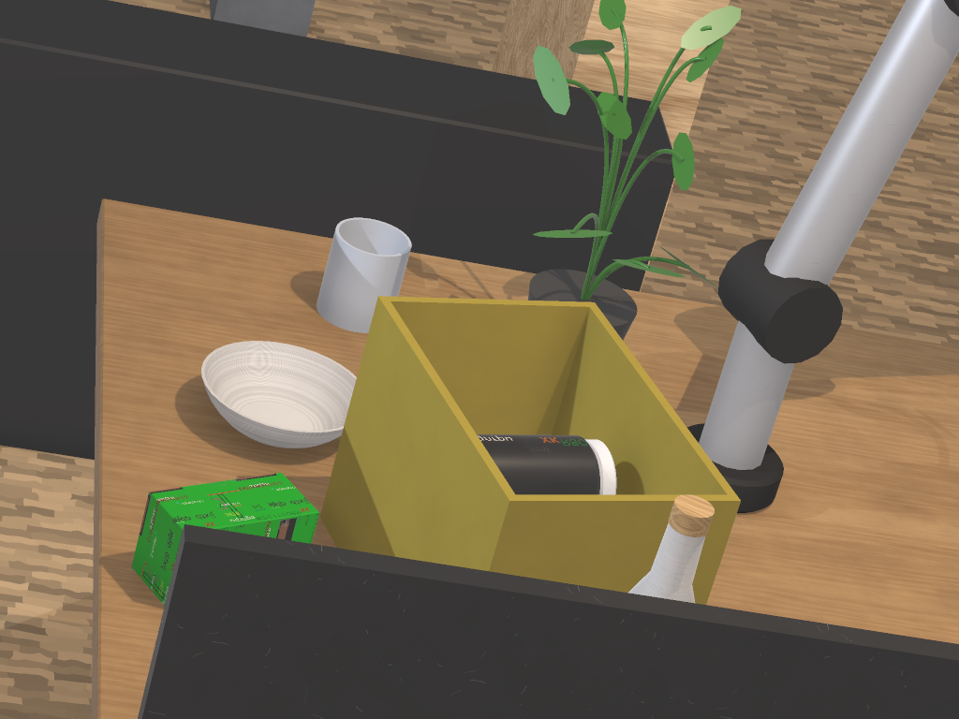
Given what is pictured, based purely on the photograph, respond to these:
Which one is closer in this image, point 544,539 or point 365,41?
point 544,539

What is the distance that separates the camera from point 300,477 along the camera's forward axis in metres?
2.900

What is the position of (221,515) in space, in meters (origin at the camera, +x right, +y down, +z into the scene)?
(-0.206, 0.125, 2.675)

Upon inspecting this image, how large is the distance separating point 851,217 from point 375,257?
0.465 m

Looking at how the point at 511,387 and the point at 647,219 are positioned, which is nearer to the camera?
the point at 511,387

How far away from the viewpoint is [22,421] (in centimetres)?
424.3

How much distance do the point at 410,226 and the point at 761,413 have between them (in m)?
1.218

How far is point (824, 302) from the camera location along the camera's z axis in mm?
2944

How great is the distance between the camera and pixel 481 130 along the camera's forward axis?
4.095m

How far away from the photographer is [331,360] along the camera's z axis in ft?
9.860

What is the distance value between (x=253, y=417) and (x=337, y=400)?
0.263 ft

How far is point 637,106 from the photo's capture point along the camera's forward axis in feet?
13.984

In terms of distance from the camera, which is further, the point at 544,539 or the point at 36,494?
the point at 36,494

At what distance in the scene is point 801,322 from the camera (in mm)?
2944

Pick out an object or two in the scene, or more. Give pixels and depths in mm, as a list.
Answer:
- bowl (279, 392): 3002 mm

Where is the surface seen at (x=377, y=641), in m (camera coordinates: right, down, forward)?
(-0.066, 0.183, 2.162)

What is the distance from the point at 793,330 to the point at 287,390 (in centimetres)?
45.7

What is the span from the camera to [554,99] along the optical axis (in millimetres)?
2930
